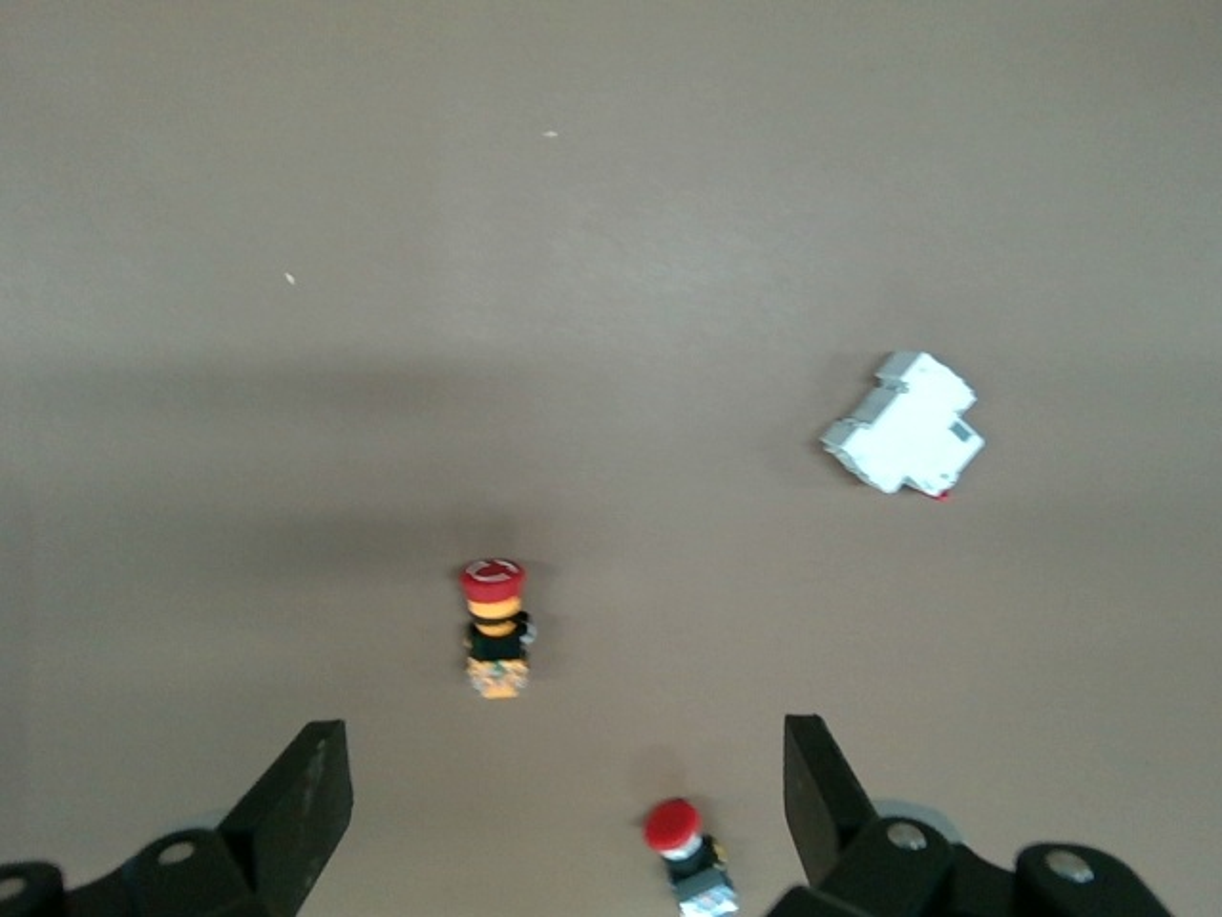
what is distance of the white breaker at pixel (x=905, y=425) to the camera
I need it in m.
0.428m

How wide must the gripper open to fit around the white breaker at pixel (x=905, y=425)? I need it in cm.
7.1cm

